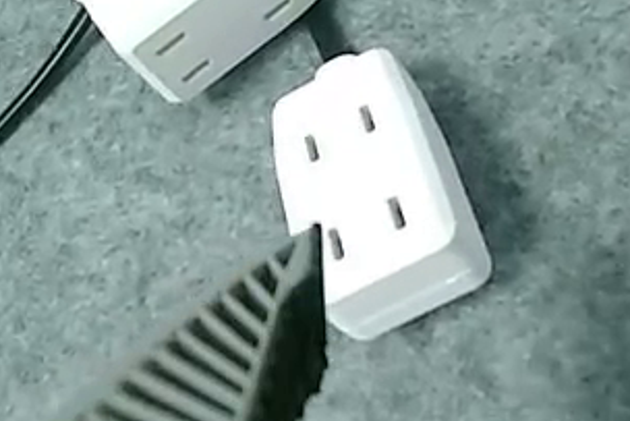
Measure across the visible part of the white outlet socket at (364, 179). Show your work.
Real size ~ 4.6 cm
Edges: (317, 74), (424, 312)
Apparent size = sqrt((424 - 317)**2 + (312 - 74)**2) = 261 px
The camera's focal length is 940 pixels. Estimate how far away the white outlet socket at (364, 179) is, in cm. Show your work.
Depth = focal length * real size / apparent size = 940 * 4.6 / 261 = 16.6 cm
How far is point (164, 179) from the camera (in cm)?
19.8
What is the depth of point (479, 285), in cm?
15.6
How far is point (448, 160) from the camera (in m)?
0.165
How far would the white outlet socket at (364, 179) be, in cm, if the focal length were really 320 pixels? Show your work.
Depth = focal length * real size / apparent size = 320 * 4.6 / 261 = 5.6 cm
